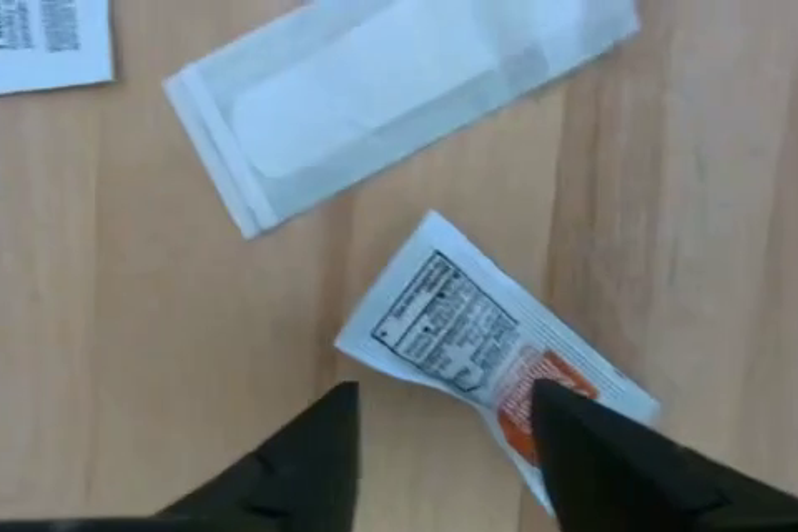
Question: In this image, how far are the gripper's fingertips from the bandage strip at pixel (388, 83)?
A: 6.3 centimetres B: 30.4 centimetres C: 13.8 centimetres
Answer: A

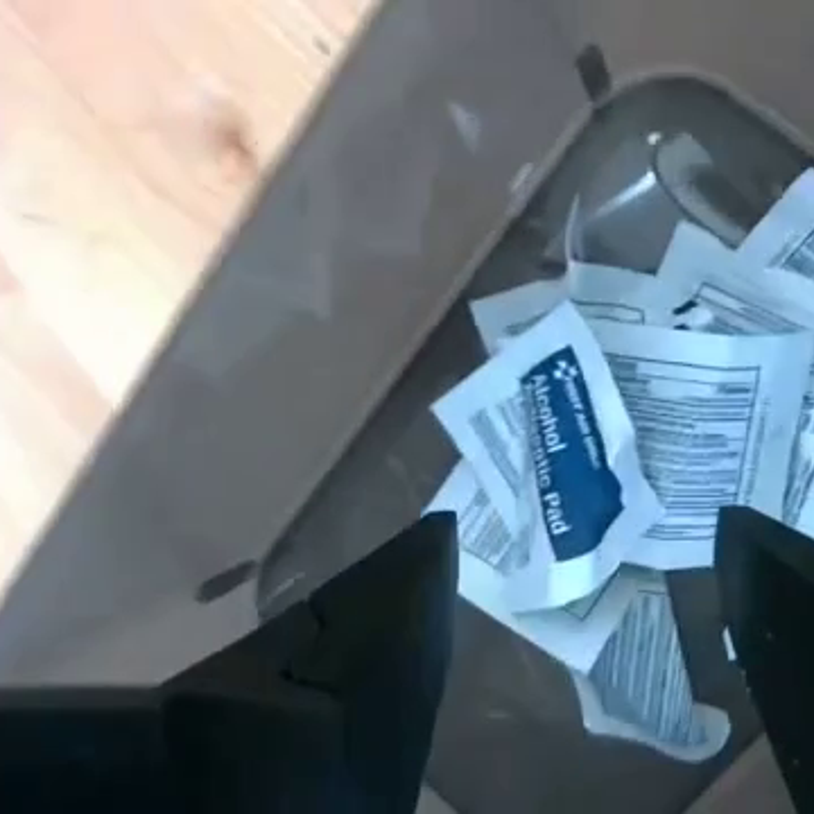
Question: In this image, how far are the gripper's fingertips from the dark grey bin at pixel (240, 385)?
A: 24.0 centimetres B: 11.2 centimetres
Answer: B

